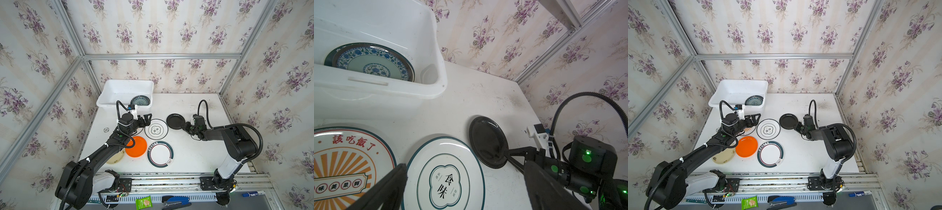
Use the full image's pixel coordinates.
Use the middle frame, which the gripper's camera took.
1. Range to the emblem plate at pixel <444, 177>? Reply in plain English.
I'd say 26.2 cm.
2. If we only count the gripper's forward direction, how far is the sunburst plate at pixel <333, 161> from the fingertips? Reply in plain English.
About 7.1 cm along the axis.
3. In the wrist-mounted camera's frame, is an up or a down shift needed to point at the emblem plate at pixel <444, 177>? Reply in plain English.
Should be down.
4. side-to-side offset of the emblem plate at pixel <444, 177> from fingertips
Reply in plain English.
Just about 4.7 cm to the left.
